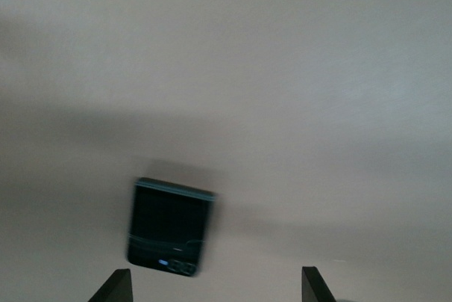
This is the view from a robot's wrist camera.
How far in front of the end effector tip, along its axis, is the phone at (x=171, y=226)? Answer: 10.0 centimeters.
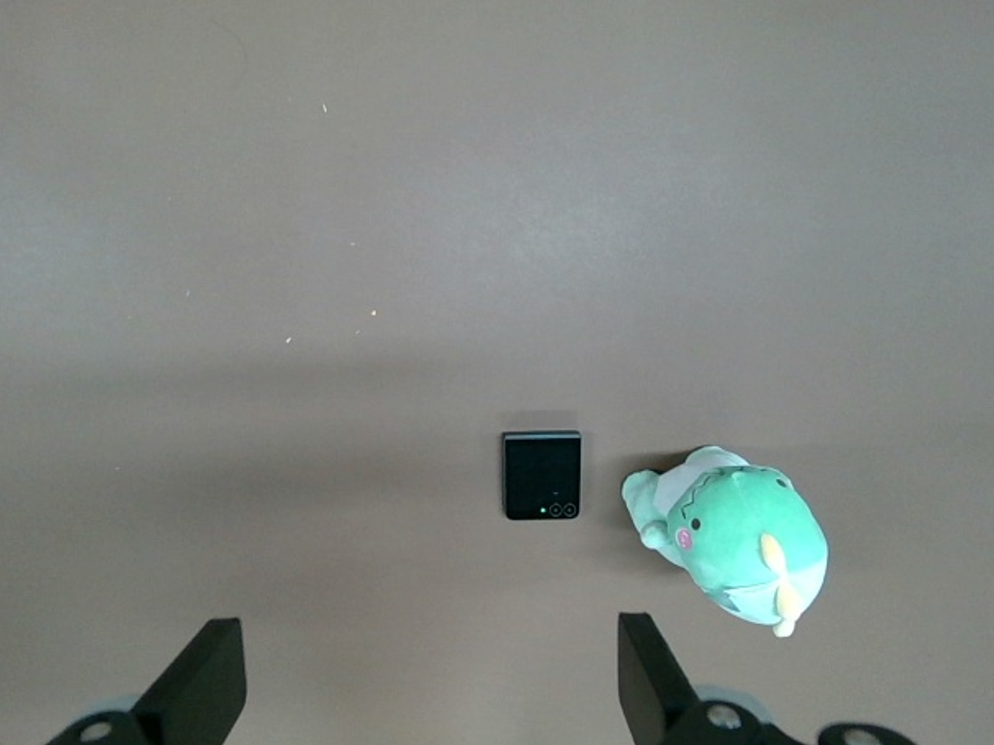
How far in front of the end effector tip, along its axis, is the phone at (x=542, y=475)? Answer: 41.7 centimeters.
